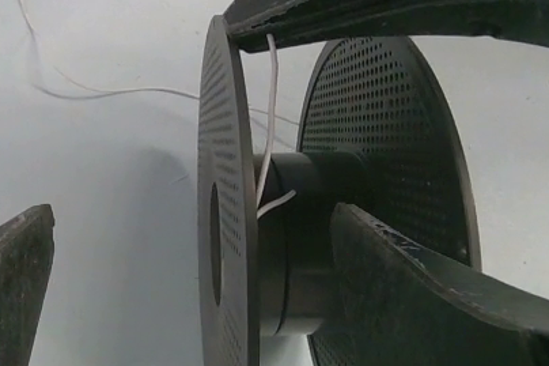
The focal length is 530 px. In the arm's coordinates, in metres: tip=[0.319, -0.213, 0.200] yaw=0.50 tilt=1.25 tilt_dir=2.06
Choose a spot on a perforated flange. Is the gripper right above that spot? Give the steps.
Perforated flange: at (377, 105)
Spot straight below the gripper: (182, 282)
Gap right in the picture ≈ 0.074 m
Gap up in the picture ≈ 0.051 m
Picture right, in the arm's axes = (cos(yaw), sin(yaw)) = (cos(0.50), sin(0.50)) = (0.878, 0.479)
Picture up, in the arm's axes = (-sin(yaw), cos(yaw)) = (-0.479, 0.878)
Move = gap right · picture right + gap up · picture up = 0.074 · (0.878, 0.479) + 0.051 · (-0.479, 0.878) = (0.041, 0.080) m
New position = tip + move = (0.319, -0.213) + (0.041, 0.080) = (0.360, -0.133) m
Distance to move = √(0.041² + 0.080²) = 0.090 m
Lined up (within 0.02 m)? 0.090 ≥ 0.02, so no
